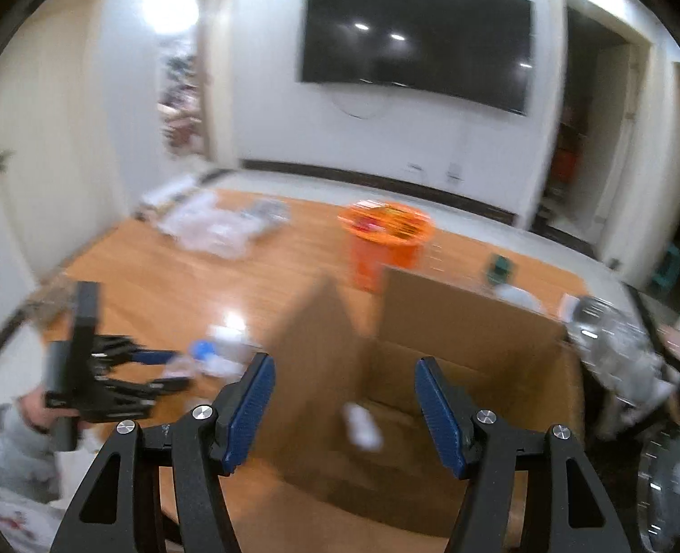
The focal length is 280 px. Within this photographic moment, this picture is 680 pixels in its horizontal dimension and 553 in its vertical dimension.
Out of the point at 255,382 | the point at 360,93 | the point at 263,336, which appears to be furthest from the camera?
the point at 360,93

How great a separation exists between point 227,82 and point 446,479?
2813 mm

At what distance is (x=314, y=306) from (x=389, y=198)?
6.146 ft

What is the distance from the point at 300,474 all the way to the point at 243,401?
21.6 centimetres

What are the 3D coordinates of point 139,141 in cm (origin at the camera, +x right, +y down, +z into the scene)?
(-138.1, -95.1, 137.4)

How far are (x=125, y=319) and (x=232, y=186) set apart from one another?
2010 mm

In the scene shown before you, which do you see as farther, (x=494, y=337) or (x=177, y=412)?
(x=177, y=412)

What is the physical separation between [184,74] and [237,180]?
2484 mm

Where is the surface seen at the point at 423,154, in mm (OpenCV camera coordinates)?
(584, -865, 1761)

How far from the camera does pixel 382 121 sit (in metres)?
1.73

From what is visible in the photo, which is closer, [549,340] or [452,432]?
[452,432]

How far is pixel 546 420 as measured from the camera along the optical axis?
5.31 inches

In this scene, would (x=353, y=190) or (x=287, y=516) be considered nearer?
(x=287, y=516)

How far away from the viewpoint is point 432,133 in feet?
5.36

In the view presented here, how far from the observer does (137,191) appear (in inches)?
60.25

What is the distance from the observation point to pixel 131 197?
4.927 feet

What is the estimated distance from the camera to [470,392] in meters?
0.21

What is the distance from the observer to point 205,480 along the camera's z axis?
0.149 feet

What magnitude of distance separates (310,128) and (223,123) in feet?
3.09

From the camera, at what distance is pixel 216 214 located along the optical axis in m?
0.50

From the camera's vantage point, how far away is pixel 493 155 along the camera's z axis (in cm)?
153.7

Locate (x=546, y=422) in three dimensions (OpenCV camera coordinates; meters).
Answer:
(0.144, 0.099, 0.133)

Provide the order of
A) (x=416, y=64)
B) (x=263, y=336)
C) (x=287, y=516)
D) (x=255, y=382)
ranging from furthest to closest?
(x=416, y=64) > (x=263, y=336) > (x=287, y=516) > (x=255, y=382)
